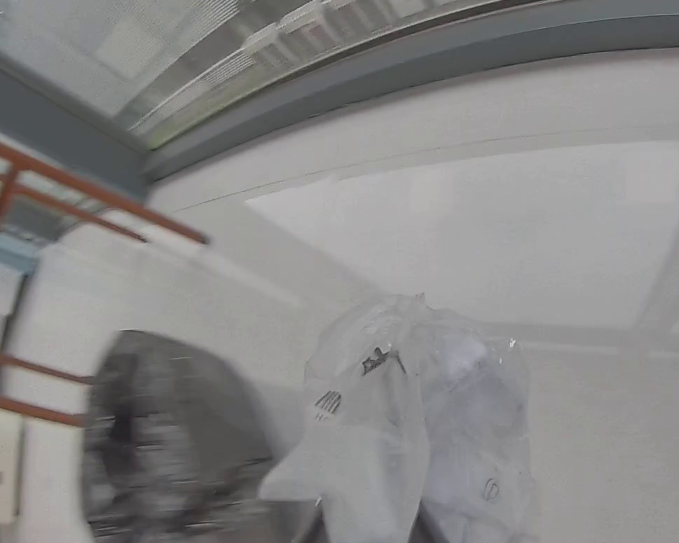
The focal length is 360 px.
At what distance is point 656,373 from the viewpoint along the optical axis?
23.7 centimetres

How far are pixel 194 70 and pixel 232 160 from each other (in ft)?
0.710

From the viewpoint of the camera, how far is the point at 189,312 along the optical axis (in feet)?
2.277

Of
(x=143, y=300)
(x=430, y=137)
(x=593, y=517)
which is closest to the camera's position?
(x=593, y=517)

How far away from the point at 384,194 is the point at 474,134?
14.5 cm

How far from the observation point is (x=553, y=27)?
369 millimetres

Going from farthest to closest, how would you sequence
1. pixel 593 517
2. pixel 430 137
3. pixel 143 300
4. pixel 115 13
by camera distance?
1. pixel 143 300
2. pixel 115 13
3. pixel 430 137
4. pixel 593 517

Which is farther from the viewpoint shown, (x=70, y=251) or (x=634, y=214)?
(x=70, y=251)

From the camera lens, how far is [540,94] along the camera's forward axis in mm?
407

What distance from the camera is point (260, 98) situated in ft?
2.427

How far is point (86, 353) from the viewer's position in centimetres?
100.1

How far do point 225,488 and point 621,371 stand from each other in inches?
13.01

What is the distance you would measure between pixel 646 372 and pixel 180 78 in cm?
96.4

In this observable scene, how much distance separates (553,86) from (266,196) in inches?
19.65

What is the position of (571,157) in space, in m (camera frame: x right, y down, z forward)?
(0.257, -0.132, 0.355)

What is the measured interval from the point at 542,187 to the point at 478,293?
5.53 inches

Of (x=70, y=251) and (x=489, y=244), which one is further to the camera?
(x=70, y=251)

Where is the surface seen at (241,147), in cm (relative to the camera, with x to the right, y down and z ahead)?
(-22.7, -28.5, 81.4)

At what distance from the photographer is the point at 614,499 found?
21.9 centimetres

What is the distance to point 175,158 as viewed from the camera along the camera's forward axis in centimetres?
94.3

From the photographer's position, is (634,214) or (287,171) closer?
(634,214)

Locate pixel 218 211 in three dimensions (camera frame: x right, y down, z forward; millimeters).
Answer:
(-260, -129, 765)

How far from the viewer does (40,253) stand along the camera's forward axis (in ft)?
7.255
